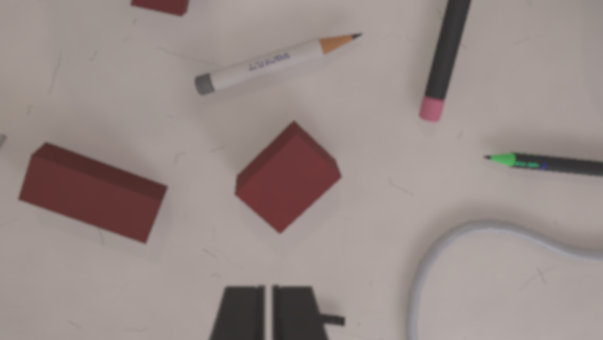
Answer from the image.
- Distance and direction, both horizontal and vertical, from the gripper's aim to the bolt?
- 0.038 m right and 0.131 m down, roughly.
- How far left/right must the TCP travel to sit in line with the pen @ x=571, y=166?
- From here, 0.158 m right.
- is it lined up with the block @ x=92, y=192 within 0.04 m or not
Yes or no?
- no
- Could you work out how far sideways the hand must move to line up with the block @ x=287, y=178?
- Just about 0.010 m right.
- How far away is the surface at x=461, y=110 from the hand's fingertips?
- Around 0.211 m, I'd say.
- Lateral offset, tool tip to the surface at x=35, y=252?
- Maybe 0.129 m left.
